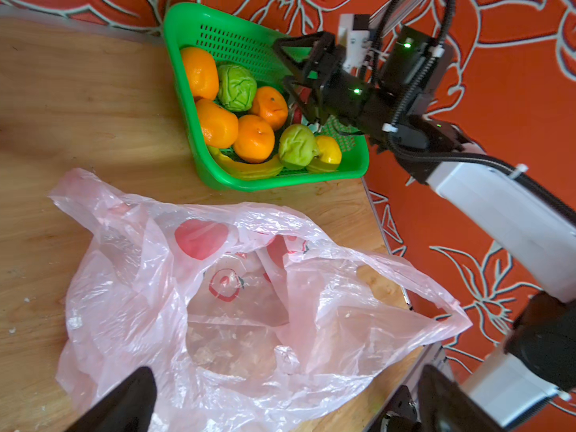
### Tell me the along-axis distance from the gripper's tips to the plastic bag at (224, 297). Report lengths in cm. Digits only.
23.2

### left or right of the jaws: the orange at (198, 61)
left

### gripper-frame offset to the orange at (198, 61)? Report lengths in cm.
left 12.6, up 12.0, forward 40.3

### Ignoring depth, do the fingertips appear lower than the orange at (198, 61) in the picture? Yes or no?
Yes.

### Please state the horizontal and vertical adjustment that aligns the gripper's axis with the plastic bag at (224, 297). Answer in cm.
left 8.0, down 16.0

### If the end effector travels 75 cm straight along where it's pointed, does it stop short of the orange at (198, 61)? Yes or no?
No.

